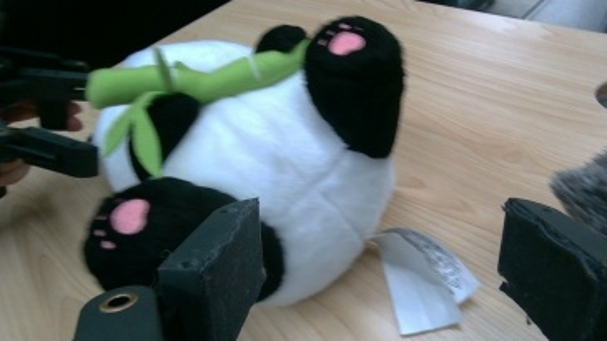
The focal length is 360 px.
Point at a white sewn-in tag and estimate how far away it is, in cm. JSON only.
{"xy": [424, 283], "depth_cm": 21.1}
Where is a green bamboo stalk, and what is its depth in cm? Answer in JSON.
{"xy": [200, 75], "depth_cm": 18.1}
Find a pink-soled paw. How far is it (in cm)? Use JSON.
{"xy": [125, 222], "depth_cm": 13.3}
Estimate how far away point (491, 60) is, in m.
0.344
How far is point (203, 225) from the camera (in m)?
0.083
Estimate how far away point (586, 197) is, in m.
0.150
